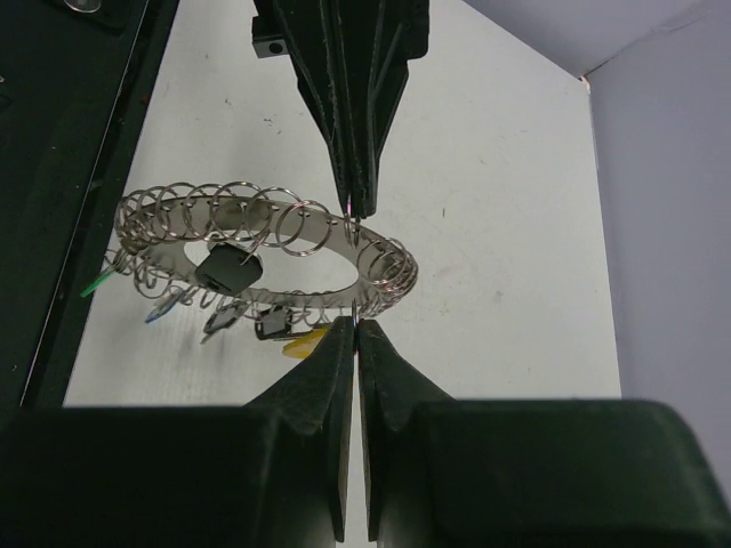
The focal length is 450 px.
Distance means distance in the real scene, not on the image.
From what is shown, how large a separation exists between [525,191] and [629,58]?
389 millimetres

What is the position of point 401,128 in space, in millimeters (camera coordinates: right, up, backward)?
(48, 181, -564)

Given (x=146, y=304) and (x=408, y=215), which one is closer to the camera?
(x=146, y=304)

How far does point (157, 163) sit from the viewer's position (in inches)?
15.44

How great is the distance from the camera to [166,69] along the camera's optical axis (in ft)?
1.373

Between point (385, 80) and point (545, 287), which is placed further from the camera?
point (545, 287)

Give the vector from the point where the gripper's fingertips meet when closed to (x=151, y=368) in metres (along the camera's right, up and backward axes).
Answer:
(-0.162, -0.056, -0.199)

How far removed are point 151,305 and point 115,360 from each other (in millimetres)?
49

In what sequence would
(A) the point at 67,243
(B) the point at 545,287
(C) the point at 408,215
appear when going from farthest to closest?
(B) the point at 545,287, (C) the point at 408,215, (A) the point at 67,243

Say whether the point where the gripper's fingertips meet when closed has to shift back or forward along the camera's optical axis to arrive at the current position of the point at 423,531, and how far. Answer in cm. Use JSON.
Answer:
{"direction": "back", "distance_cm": 10.6}

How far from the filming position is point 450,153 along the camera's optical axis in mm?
600

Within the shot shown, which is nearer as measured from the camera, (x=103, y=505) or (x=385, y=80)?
(x=103, y=505)

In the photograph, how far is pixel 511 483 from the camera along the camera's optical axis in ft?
0.097

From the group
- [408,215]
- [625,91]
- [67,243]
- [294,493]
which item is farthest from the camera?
[625,91]

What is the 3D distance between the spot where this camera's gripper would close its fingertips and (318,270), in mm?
303

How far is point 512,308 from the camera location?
1.925 ft

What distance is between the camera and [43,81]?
0.358 meters

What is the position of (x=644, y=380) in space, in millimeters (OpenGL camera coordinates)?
(414, -159, -655)

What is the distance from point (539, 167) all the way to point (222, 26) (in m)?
0.496

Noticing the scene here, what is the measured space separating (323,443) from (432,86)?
2.065ft

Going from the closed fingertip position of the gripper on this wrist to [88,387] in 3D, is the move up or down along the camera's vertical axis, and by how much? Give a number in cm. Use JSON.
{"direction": "down", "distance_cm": 6.5}

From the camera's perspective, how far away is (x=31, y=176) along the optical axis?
0.338 metres

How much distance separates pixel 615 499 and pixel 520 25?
94.2cm

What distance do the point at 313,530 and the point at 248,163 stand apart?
1.353 ft

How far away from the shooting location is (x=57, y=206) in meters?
0.342

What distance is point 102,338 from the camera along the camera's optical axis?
33.6cm

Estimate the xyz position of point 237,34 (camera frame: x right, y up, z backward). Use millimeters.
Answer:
(-133, 250, -470)
